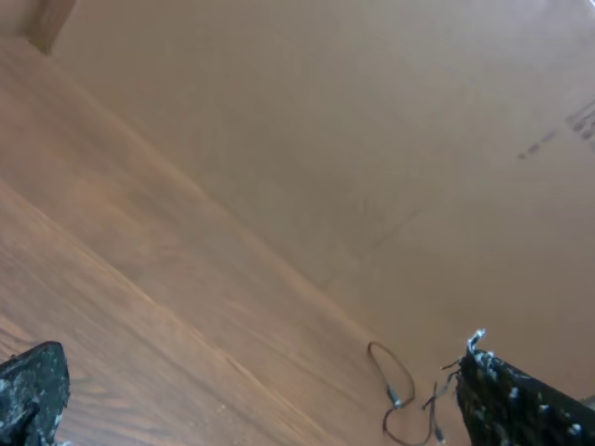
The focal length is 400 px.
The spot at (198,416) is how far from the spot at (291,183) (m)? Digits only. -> 0.526
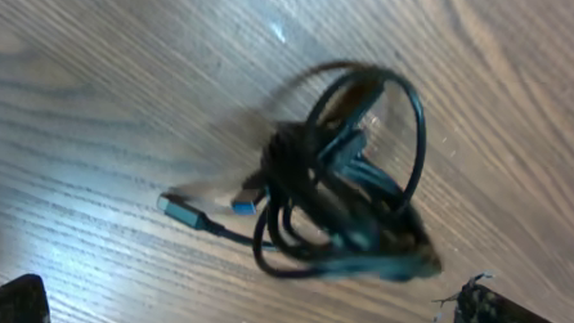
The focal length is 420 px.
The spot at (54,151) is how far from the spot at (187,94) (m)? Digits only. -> 0.076
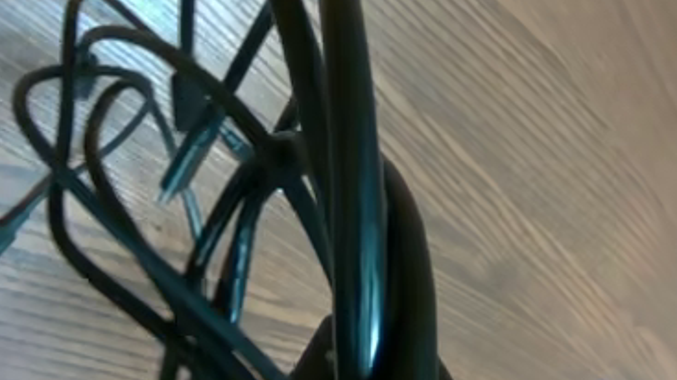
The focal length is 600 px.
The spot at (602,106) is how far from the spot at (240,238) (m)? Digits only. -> 0.368
